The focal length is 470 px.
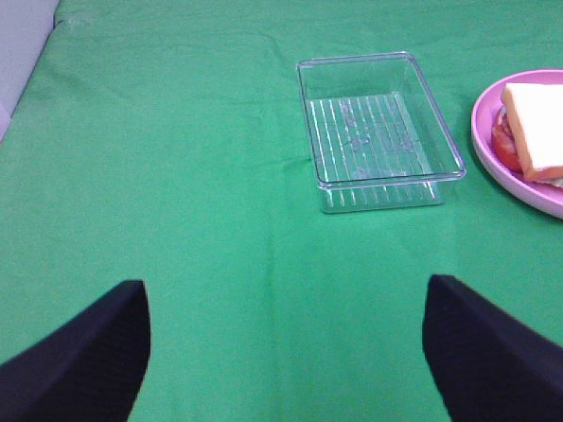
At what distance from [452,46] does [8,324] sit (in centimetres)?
58.5

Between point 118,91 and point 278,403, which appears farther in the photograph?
point 118,91

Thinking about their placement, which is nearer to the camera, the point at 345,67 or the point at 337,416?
the point at 337,416

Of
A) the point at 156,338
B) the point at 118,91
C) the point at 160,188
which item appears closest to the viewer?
the point at 156,338

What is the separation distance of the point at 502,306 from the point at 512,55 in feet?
1.20

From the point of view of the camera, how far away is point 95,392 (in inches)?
3.59

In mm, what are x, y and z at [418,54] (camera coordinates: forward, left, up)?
(600, -179, 204)

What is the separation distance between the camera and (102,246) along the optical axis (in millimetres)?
430

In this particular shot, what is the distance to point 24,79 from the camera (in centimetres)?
59.0

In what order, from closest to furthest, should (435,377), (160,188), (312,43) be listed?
1. (435,377)
2. (160,188)
3. (312,43)

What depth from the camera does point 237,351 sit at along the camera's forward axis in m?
0.37

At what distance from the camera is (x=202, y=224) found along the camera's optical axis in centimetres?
44.1

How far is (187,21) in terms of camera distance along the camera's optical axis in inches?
26.18

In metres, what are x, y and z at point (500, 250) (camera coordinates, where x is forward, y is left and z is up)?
(0.415, -0.192, -0.034)

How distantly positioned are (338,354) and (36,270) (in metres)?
0.27

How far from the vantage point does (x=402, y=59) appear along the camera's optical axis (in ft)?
1.72

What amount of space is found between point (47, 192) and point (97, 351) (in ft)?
1.42

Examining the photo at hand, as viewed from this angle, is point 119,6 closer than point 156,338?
No

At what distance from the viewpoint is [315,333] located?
14.70 inches

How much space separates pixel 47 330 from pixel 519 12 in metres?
0.70

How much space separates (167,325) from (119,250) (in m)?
0.09

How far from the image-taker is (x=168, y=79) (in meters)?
0.58

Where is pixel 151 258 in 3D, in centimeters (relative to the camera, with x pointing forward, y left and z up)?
(42.0, 11.5, -4.2)
